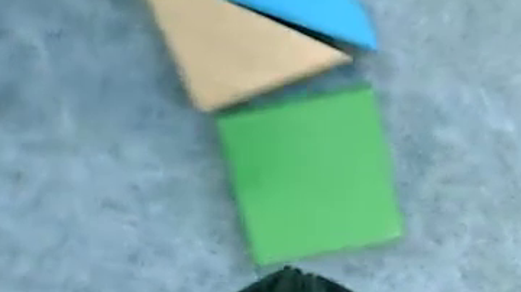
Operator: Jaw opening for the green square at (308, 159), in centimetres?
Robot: 3.5
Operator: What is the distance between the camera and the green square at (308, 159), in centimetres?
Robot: 14.4
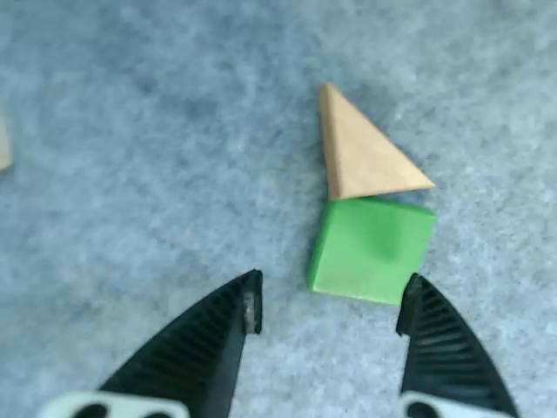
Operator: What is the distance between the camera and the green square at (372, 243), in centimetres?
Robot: 12.9
